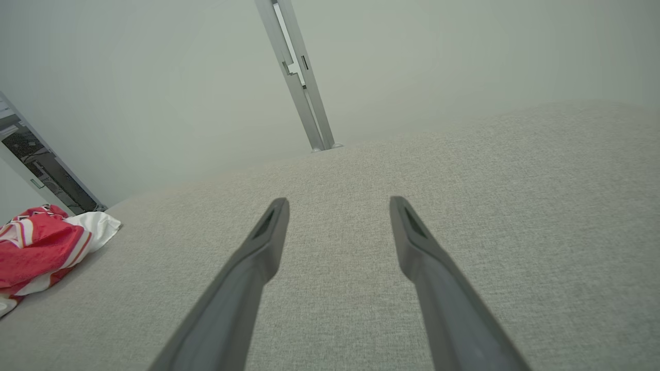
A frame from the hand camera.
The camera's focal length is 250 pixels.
Input: How much extra distance from the camera does pixel (x=194, y=59) have compared with pixel (x=351, y=177) (cm)?
Output: It's 35.6 cm farther away.
Input: How much extra distance from the camera does pixel (x=191, y=88) have compared with pixel (x=525, y=64) (cm)?
Output: It's 13.9 cm farther away.
Input: How much extra distance from the camera does pixel (x=256, y=85) have compared with pixel (x=464, y=35) (cm)?
Output: It's 12.8 cm farther away.
Input: Measure how far pixel (x=525, y=64) and pixel (x=256, y=85) are from each other. [cm]
Output: approx 70.8 cm
Input: What distance separates pixel (x=137, y=243) from the camera (cm)?
Output: It's 38.0 cm away.
